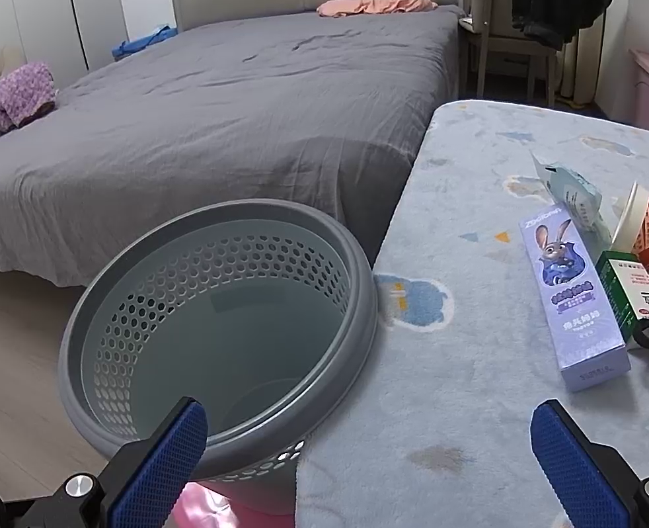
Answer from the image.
Prompt: What distance is the spot at [623, 385] from the camera at?
A: 20.5 cm
B: 9.7 cm
Response: A

Prompt: Between the spot at [380, 282] and the spot at [62, 70], how much farther out is the latter?
A: 350.5 cm
B: 183.0 cm
Response: B

Prompt: Figure out the depth difference between the spot at [432, 237] and the closer spot at [235, 473]
A: 26.0 cm
B: 13.4 cm
Response: B

Prompt: I'd like the distance from the camera to the spot at [513, 136].
A: 12.0 cm
B: 5.9 cm
C: 49.4 cm
D: 24.3 cm
Response: C

Prompt: What depth does the camera see the spot at [384, 167] at?
A: 88.4 cm
B: 46.0 cm
Response: B

